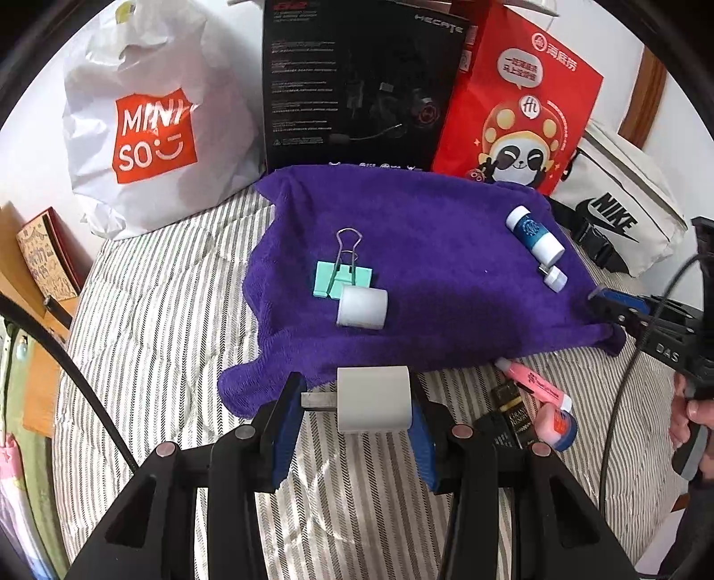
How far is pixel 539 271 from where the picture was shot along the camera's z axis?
0.844 ft

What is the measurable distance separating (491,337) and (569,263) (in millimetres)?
169

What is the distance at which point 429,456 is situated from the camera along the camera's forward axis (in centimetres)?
7.1

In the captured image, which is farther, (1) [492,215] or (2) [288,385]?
(1) [492,215]

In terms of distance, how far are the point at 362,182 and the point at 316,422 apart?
23.6 centimetres

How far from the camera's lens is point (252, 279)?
18.1 cm

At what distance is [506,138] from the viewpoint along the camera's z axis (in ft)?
0.84

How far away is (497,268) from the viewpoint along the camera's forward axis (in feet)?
0.82

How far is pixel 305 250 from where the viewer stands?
0.23 meters

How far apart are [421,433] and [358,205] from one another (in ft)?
0.80

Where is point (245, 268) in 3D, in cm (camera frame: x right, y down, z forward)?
(-9.5, -3.7, 22.8)

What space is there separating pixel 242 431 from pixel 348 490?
102 mm

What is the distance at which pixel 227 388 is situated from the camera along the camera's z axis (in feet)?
0.49

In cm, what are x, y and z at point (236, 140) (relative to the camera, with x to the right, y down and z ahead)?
(-12.0, -17.5, 22.6)

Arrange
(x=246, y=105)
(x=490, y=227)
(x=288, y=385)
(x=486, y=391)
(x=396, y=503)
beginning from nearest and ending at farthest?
(x=288, y=385)
(x=396, y=503)
(x=486, y=391)
(x=246, y=105)
(x=490, y=227)

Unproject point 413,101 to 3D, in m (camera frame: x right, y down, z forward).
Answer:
(0.068, -0.231, 0.235)

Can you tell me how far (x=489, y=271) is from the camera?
24.6cm

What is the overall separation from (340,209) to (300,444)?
0.22 metres

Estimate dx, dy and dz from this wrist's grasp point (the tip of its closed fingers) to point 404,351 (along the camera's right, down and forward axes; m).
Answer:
(0.031, -0.010, 0.029)

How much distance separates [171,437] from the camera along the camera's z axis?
144 mm

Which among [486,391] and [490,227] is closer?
[486,391]

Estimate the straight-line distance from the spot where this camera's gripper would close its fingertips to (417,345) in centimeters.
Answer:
5.1

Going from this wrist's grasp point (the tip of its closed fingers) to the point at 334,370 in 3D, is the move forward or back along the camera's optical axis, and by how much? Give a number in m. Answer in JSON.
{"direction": "forward", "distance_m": 0.024}

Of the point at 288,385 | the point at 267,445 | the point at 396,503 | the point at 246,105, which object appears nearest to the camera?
the point at 267,445

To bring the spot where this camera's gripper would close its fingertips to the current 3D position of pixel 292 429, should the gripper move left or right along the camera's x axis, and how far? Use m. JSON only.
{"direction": "left", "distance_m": 0.022}

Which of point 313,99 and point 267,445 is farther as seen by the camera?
point 313,99

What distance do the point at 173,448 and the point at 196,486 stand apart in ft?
0.05
